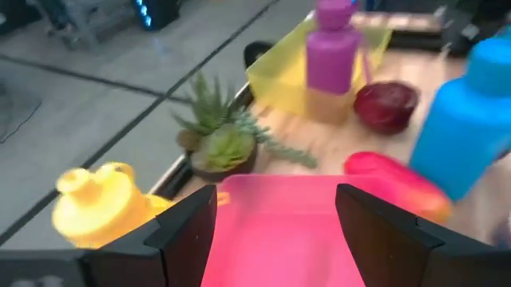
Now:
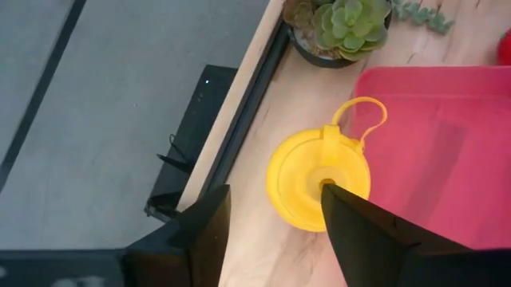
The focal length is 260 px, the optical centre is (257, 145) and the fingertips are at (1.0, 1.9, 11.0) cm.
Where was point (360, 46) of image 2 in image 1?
[227, 161]
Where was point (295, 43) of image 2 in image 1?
[190, 165]
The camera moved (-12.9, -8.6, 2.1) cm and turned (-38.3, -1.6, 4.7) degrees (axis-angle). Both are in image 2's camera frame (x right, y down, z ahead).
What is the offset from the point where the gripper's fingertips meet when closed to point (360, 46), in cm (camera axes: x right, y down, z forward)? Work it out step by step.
In image 1: (227, 161)
Lens distortion: small
With the camera's turn undone = (227, 161) rotated by (38.3, 1.6, -4.7) degrees = (222, -32)
Shift in x = 222 - 360 = -138 px
Pixels from centre = 222 - 257 = -35 px
Depth = (focal length * move right - pixels from centre * move ahead) / shift = (260 * (-12.9) - (-35) * 2.1) / (-138) = (-3354 - (-73.5)) / (-138) = -3280.5 / (-138) = 23.8 cm
Right of the camera: about 9.6 cm
Down from the camera: about -9.2 cm
Offset = (right, down, depth) - fingertips = (9.6, -9.2, 23.8) - (1.0, 1.9, 11.0) = (8.6, -11.1, 12.8) cm
Would the fingertips close on that exact spot? no
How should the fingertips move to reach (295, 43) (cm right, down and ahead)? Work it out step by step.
In image 1: (190, 165)
Lens distortion: small
With the camera's turn undone = (190, 165) rotated by (38.3, 1.6, -4.7) degrees = (180, -22)
Shift in x = 180 - 295 = -115 px
Pixels from centre = 180 - 257 = -77 px
Depth = (focal length * move right - pixels from centre * move ahead) / shift = (260 * (-12.9) - (-77) * 2.1) / (-115) = (-3354 - (-161.7)) / (-115) = -3192.3 / (-115) = 27.8 cm
Right of the camera = (x - centre x) * depth / focal length = (295 - 257) * 27.8 / 260 = 4.1 cm
Down from the camera = (y - centre y) * depth / focal length = (43 - 145) * 27.8 / 260 = -10.9 cm
Offset = (right, down, depth) - fingertips = (4.1, -10.9, 27.8) - (1.0, 1.9, 11.0) = (3.1, -12.8, 16.8) cm
Would the fingertips close on that exact spot? no
